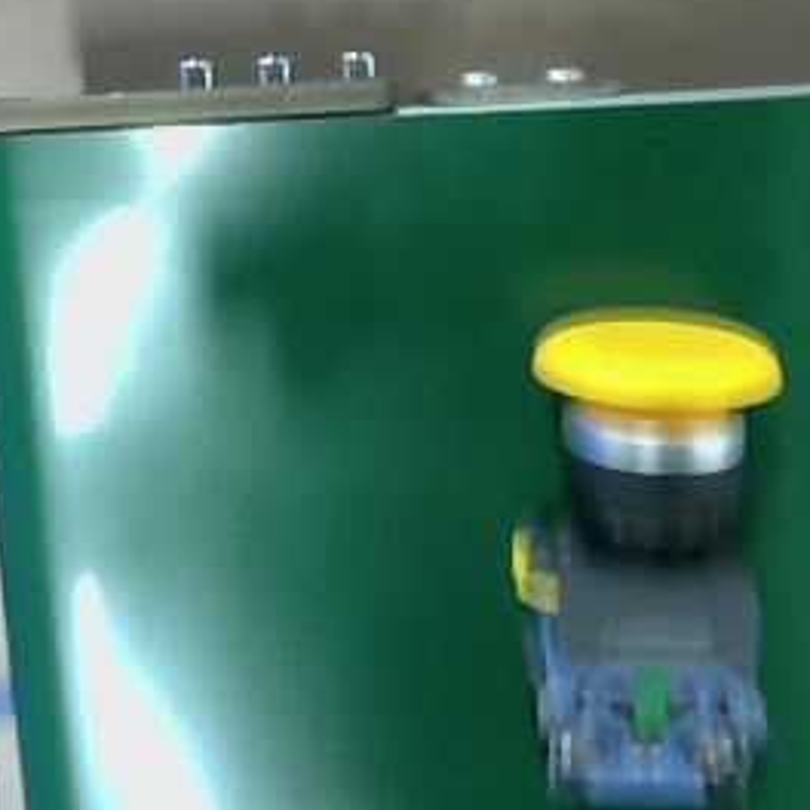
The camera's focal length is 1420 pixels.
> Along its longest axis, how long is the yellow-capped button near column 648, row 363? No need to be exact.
42 mm end to end.
